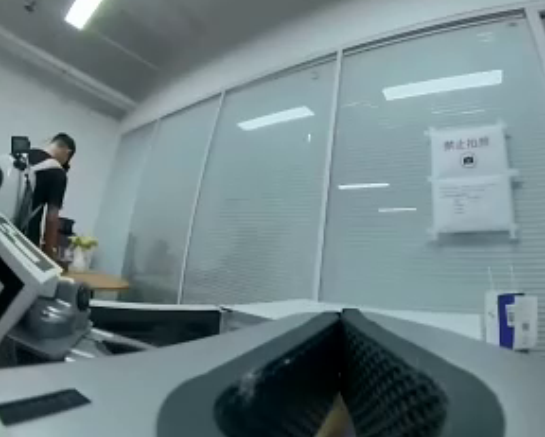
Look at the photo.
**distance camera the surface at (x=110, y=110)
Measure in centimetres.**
359.9cm

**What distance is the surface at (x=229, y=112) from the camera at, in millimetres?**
2155mm

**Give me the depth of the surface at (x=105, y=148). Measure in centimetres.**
361.4cm

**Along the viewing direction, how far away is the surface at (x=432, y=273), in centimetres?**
102.4cm

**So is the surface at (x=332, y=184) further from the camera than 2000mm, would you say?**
no

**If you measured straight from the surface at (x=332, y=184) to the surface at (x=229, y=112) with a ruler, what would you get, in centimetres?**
117.6cm

